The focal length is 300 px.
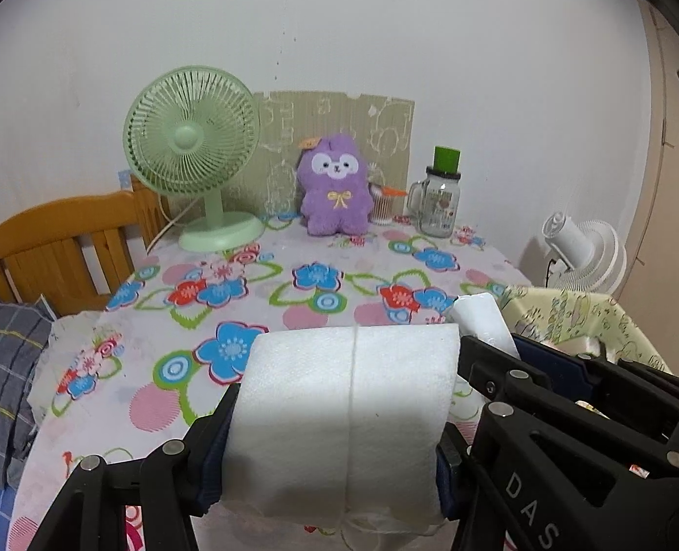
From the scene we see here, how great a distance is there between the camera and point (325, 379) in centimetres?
8.4

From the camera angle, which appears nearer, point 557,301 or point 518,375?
point 518,375

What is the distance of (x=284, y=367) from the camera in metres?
0.09

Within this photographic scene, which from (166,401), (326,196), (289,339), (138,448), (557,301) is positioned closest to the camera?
(289,339)

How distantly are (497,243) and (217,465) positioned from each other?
913 mm

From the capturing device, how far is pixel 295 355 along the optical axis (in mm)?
95

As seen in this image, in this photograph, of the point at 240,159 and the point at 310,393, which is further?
the point at 240,159

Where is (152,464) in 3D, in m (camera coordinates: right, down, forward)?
(-0.048, 0.048, 0.055)

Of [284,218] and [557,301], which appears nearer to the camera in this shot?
[557,301]

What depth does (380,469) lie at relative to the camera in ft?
0.22

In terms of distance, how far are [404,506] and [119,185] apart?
79.2 cm

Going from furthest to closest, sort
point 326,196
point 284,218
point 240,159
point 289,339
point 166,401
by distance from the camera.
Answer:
1. point 284,218
2. point 326,196
3. point 240,159
4. point 166,401
5. point 289,339

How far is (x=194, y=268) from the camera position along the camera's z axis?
1.489 ft

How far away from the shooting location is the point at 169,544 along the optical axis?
0.03m

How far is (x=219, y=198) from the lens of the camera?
1.738 ft

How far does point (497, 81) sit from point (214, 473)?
0.87 meters

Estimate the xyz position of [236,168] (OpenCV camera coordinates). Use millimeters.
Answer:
(-160, -175, 441)

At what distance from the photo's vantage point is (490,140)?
2.150 feet

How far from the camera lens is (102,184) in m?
0.55

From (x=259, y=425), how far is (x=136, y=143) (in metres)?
0.47

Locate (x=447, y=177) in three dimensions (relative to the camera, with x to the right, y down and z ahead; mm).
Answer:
(213, -197, 548)

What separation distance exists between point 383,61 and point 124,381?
730 mm
